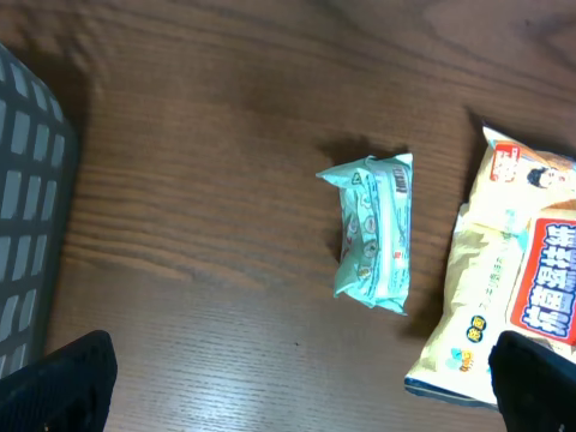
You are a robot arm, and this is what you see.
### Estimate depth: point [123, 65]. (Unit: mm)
Point [123, 65] sits about 323 mm away.

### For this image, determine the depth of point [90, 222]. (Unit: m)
It's about 0.314 m away.

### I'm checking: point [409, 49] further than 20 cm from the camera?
yes

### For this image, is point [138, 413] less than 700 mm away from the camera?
yes

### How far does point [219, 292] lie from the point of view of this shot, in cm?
Close to 31.4 cm.

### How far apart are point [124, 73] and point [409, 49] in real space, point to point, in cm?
That's roughly 24.1 cm.

